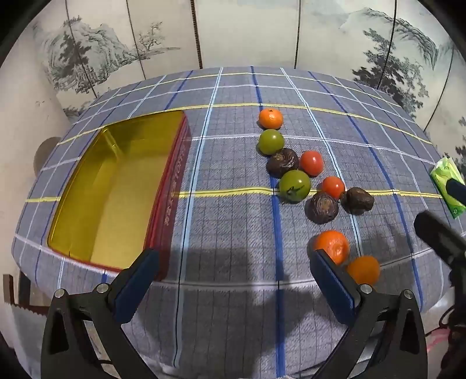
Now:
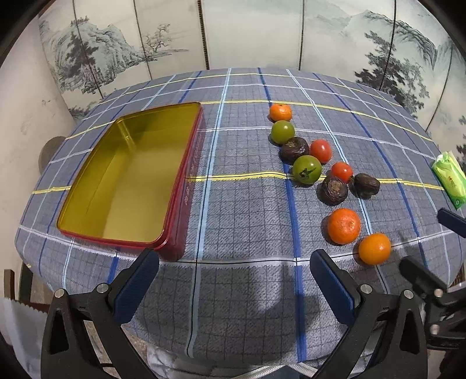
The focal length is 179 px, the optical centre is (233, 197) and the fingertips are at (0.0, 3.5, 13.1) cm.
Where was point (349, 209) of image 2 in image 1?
[338, 229]
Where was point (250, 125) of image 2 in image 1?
[238, 132]
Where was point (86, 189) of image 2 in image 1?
[75, 201]
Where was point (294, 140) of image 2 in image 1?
[283, 153]
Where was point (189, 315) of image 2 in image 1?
[173, 333]
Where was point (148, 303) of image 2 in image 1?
[136, 321]
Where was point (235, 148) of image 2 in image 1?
[220, 159]
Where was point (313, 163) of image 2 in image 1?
[301, 179]
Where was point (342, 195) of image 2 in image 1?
[331, 214]
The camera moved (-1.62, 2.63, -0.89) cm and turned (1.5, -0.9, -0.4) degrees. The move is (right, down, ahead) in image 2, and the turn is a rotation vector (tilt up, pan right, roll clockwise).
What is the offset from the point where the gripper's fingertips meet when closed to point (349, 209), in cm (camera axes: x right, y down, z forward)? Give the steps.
Same point in image 1: (338, 229)
Lens distortion: too large to triangulate
Depth ≈ 16.0 cm
Right of the camera ≈ 12.2 cm
Down from the camera ≈ 1.3 cm
From the fingertips = (right, down, depth) - fingertips = (12.2, 1.3, 16.0) - (0.0, 3.5, 13.1) = (12.2, -2.2, 2.9) cm
Would closing now pinch that exact spot? no
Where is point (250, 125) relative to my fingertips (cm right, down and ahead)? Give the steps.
Same point in image 1: (238, 132)
Lens distortion: too large to triangulate
Depth ≈ 29.0 cm
Right of the camera ≈ 3.0 cm
Down from the camera ≈ -12.4 cm
From the fingertips = (right, down, depth) - fingertips = (3.0, -12.4, 29.0) - (0.0, 3.5, 13.1) = (3.0, -15.9, 15.9) cm
Would closing now pinch that exact spot? no
